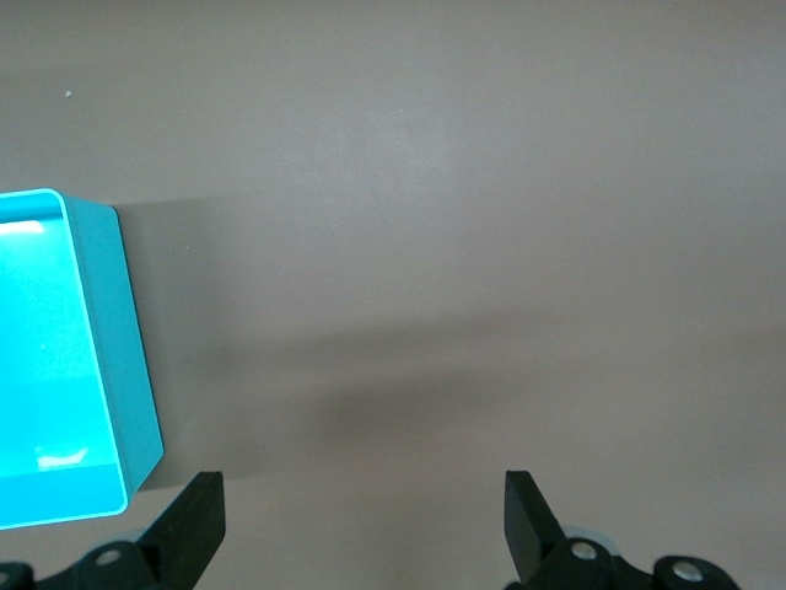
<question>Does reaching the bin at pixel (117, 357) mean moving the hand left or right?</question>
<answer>Left</answer>
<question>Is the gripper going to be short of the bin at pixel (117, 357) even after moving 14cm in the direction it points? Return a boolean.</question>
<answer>True</answer>
